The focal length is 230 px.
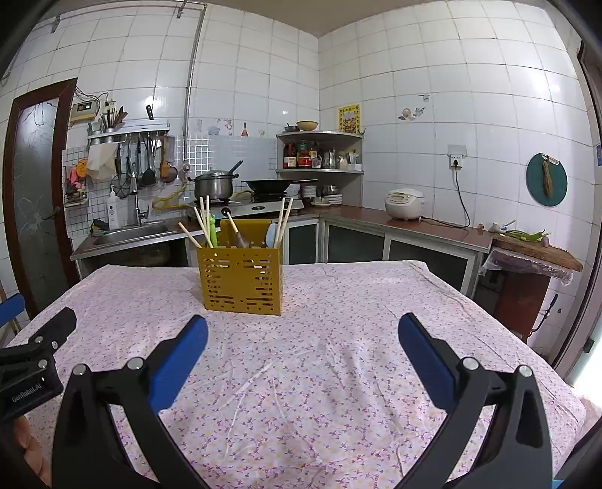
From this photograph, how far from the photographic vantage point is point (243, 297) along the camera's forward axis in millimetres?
416

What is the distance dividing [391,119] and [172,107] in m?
1.697

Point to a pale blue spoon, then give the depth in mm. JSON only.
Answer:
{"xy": [272, 235], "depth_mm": 445}

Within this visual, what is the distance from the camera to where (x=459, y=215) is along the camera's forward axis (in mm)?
1352

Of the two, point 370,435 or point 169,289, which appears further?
point 169,289

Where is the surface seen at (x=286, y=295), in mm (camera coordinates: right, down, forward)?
(-33, 104, 497)

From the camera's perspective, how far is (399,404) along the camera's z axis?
0.216 meters

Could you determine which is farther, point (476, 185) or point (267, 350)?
point (476, 185)

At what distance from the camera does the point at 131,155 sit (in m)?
1.134

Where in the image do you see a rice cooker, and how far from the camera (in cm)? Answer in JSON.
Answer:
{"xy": [405, 203], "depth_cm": 132.9}

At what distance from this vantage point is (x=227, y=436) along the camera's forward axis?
0.580 feet

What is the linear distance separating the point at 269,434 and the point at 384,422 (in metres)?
0.128

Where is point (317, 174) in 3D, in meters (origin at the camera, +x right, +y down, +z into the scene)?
(0.153, -0.711, 2.200)

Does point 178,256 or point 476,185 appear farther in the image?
point 476,185

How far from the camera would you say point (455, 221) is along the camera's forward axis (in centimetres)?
138.8

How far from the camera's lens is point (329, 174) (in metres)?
2.187

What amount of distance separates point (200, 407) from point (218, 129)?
180.0cm

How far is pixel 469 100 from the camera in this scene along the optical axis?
1058mm

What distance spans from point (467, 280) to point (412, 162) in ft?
3.415
